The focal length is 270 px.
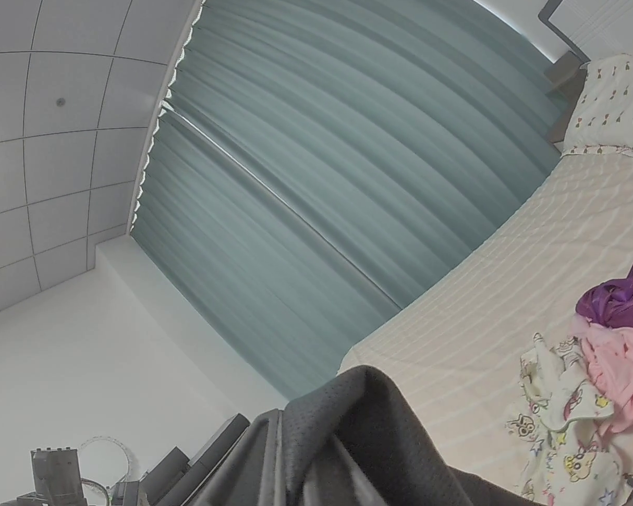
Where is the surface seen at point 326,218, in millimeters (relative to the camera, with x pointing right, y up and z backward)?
(66, 229, -1805)

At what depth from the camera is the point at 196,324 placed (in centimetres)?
254.5

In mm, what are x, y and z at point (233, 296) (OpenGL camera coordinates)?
(-767, -398, -2396)

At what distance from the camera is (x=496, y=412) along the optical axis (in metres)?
0.430

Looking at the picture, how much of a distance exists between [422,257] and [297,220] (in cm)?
86.0

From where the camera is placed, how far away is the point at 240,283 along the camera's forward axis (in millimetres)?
2312

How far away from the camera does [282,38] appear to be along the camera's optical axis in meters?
1.493

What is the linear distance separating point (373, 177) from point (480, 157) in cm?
61.8

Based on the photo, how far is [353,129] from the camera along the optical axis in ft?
5.095

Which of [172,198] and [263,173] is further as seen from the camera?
[172,198]

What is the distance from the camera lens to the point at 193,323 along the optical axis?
8.313 ft

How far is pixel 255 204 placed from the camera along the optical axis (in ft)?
6.507

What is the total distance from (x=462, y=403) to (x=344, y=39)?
1812 mm

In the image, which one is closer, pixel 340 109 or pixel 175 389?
pixel 340 109

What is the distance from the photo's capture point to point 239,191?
1.998 meters

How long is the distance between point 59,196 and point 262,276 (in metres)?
1.925

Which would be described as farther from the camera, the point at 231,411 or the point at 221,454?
the point at 231,411

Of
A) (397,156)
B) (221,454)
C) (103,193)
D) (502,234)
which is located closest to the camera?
(502,234)

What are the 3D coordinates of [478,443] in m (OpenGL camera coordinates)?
(0.317, -0.346, -0.399)

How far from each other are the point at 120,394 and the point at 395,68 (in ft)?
10.788

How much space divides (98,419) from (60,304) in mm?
1304

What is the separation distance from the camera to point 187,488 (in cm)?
144.8

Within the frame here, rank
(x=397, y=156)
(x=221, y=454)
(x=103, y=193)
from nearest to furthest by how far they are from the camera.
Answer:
(x=397, y=156), (x=221, y=454), (x=103, y=193)
